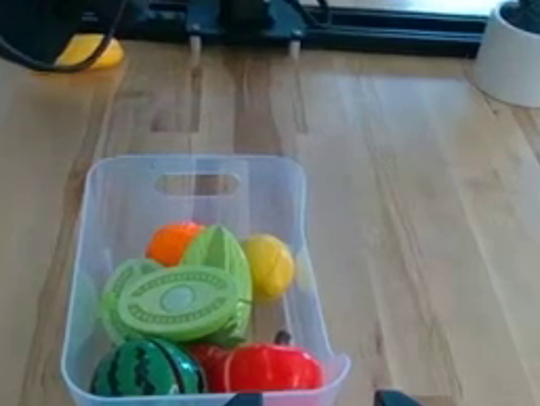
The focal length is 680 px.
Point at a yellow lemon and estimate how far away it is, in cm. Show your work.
Pixel: (265, 249)
Edges: (262, 235), (278, 296)
Apparent size = √((278 - 262)² + (296 - 235)²) = 63 px
Actual size ≈ 3.8 cm
Distance from the camera = focal length × actual size / apparent size = 680 × 3.8 / 63 = 41.0 cm
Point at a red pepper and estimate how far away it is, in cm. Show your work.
Pixel: (272, 367)
Edges: (225, 361), (316, 361)
Apparent size = 316 - 225 = 91 px
Actual size ≈ 4.8 cm
Distance from the camera = focal length × actual size / apparent size = 680 × 4.8 / 91 = 35.9 cm
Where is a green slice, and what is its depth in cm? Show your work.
Pixel: (177, 303)
Edges: (118, 303), (236, 303)
Apparent size = 236 - 118 = 118 px
Actual size ≈ 6.7 cm
Distance from the camera = focal length × actual size / apparent size = 680 × 6.7 / 118 = 38.6 cm
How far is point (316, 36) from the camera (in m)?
0.74
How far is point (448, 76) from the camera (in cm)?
72.0
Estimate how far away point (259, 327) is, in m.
0.44
